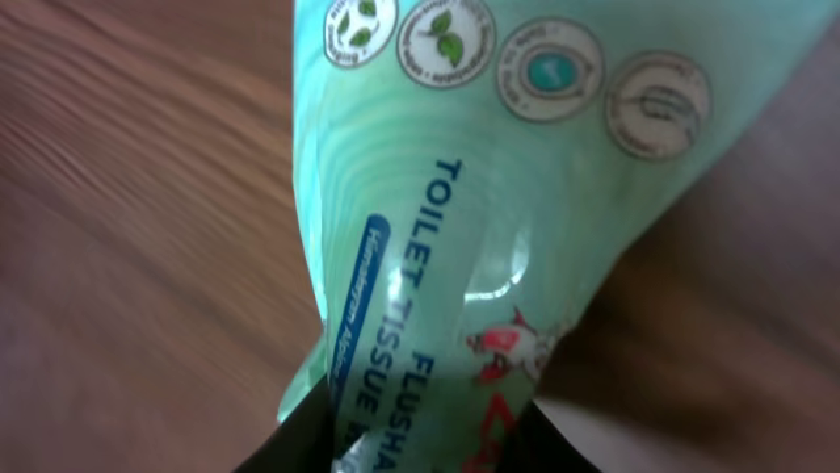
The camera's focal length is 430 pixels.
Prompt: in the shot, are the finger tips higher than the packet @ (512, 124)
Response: No.

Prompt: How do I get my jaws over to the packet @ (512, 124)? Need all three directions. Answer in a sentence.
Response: Relative to the jaws and in their own frame, the packet @ (512, 124) is 0.015 m to the right, 0.060 m up and 0.008 m back.

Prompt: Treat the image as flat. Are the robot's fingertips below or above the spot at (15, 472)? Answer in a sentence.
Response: In the image, the robot's fingertips are above the spot at (15, 472).

